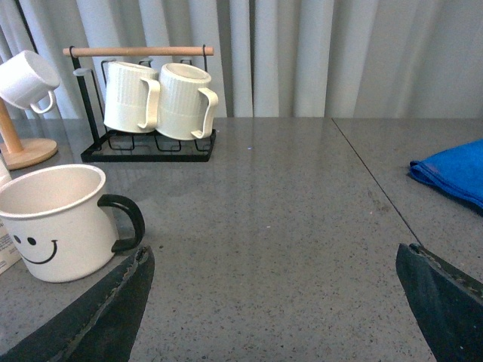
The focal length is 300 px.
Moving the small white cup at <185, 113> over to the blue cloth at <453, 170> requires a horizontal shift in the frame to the right.
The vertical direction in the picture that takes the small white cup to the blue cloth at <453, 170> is down.
